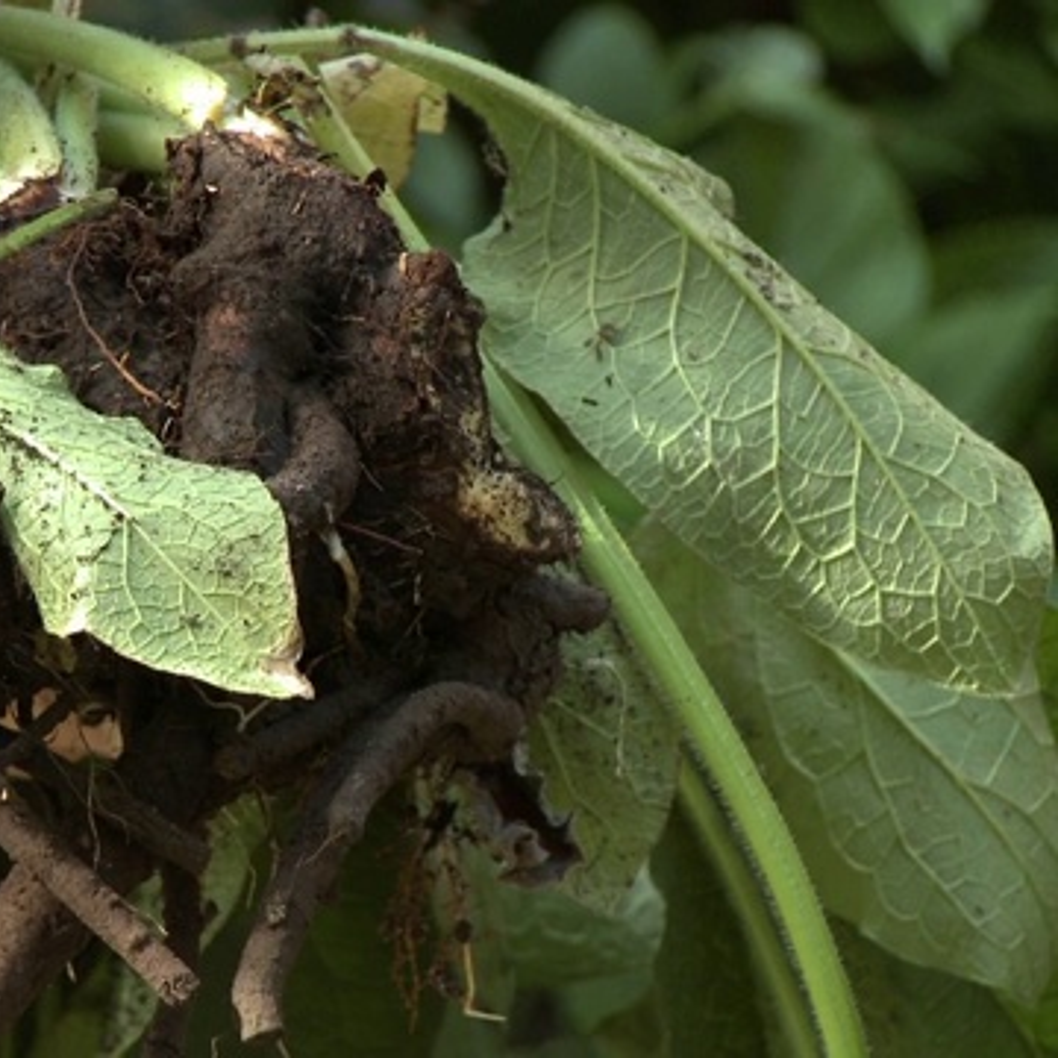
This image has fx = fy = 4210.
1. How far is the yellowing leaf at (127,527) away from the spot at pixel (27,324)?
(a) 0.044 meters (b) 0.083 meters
b
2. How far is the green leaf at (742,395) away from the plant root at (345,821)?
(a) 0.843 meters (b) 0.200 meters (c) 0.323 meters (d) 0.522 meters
b
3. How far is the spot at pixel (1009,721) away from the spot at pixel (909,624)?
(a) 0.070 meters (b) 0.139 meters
b
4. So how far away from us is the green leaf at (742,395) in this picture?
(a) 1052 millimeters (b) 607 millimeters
a
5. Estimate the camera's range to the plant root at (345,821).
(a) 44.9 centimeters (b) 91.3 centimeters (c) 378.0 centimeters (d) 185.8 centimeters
b
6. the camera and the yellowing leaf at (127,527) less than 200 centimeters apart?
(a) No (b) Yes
b
